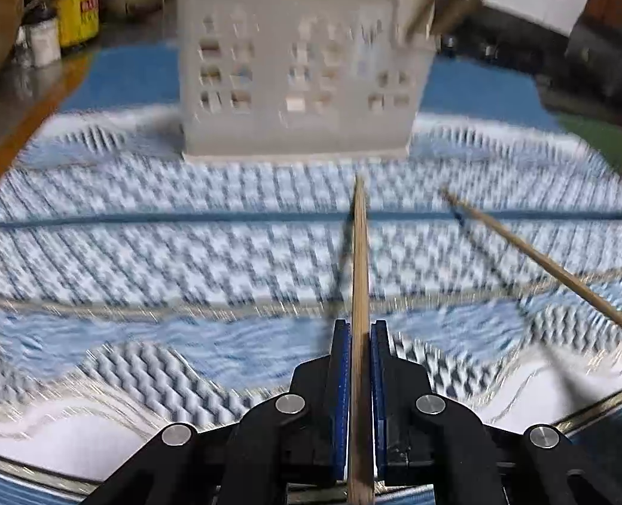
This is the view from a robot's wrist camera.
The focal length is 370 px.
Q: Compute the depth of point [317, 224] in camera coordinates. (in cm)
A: 24.3 cm
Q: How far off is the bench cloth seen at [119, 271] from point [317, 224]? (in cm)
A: 13.2 cm
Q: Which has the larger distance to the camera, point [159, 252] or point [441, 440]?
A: Point [159, 252]
